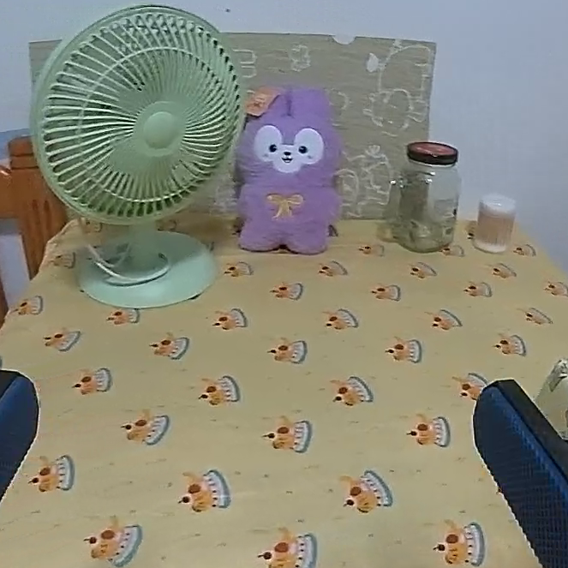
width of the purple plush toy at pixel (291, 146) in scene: 12.8 cm
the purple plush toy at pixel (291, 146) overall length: 22.2 cm
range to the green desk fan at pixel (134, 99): 45.5 cm
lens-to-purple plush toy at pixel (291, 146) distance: 68.3 cm
